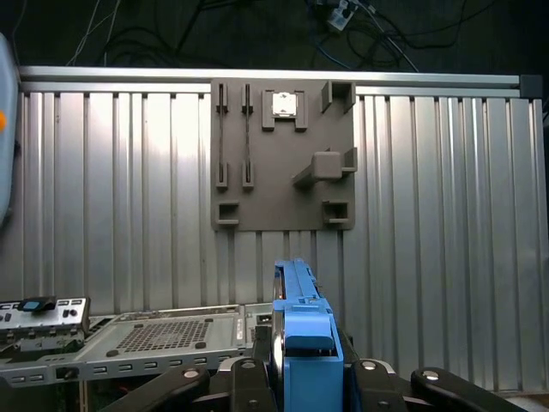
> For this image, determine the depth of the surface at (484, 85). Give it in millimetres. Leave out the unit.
528
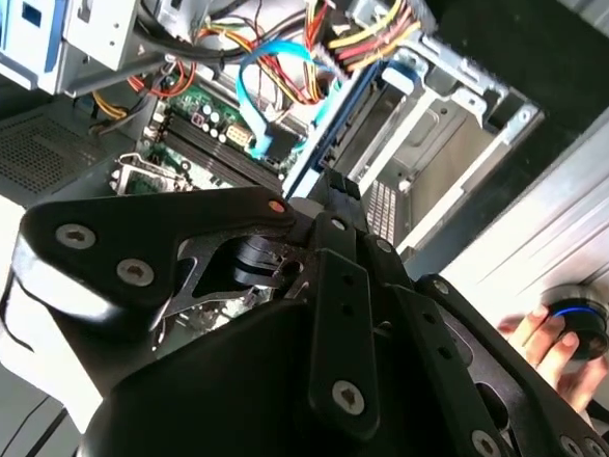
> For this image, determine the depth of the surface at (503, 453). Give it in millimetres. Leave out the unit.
69
